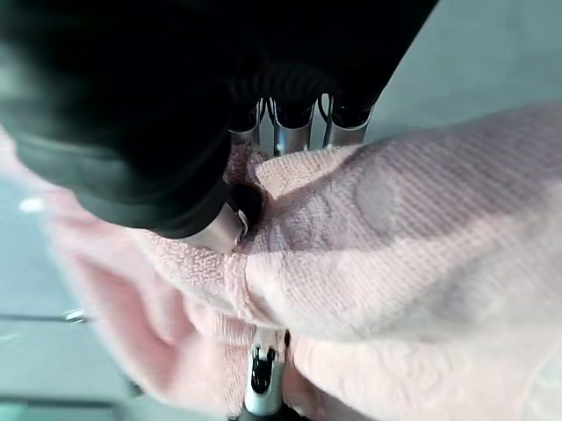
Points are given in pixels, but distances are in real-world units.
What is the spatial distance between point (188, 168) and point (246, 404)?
0.14 m

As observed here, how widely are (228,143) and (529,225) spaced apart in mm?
92

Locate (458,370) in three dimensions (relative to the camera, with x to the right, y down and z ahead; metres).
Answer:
(0.082, 0.063, 0.118)

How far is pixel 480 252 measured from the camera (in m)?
0.09

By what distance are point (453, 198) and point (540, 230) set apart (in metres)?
0.02

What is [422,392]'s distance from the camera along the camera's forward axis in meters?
0.13

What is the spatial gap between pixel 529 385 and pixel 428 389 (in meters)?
0.04

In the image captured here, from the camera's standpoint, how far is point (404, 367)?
0.13m

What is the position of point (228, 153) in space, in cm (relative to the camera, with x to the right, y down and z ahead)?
(-1.1, -2.0, 7.9)

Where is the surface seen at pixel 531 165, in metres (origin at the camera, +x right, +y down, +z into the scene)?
(0.083, -0.018, 0.086)

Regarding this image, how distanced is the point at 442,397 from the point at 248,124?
0.15 m

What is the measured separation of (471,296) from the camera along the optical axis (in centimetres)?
9.1

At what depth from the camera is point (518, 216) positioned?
0.270 feet

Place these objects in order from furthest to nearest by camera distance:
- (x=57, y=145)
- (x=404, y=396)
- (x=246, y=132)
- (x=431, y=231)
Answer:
(x=404, y=396) → (x=246, y=132) → (x=431, y=231) → (x=57, y=145)

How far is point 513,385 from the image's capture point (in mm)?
112

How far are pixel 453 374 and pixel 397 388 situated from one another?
1.07 inches

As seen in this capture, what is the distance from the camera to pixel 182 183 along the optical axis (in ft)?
0.21

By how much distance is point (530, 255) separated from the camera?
0.08m

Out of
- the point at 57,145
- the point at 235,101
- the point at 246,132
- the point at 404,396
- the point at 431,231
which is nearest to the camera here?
the point at 57,145

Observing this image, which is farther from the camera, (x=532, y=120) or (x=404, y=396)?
(x=404, y=396)

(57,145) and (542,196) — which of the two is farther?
(542,196)

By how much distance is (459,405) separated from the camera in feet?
0.41
